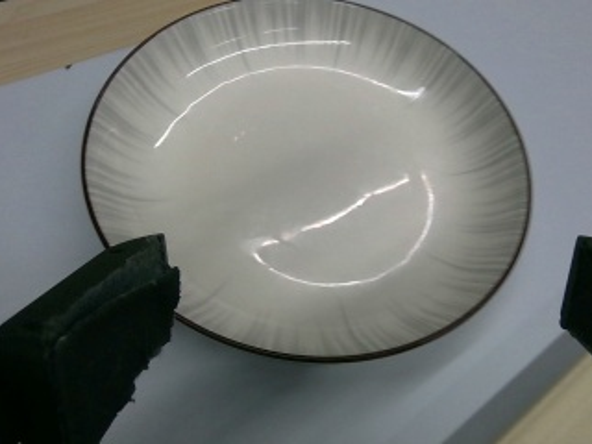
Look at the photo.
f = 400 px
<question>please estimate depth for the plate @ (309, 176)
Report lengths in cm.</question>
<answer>19.6 centimeters</answer>
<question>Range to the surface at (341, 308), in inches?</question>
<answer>6.6 inches</answer>
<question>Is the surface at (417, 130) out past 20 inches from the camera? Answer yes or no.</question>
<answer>no</answer>
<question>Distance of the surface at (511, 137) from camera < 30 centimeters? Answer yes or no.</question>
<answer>yes</answer>
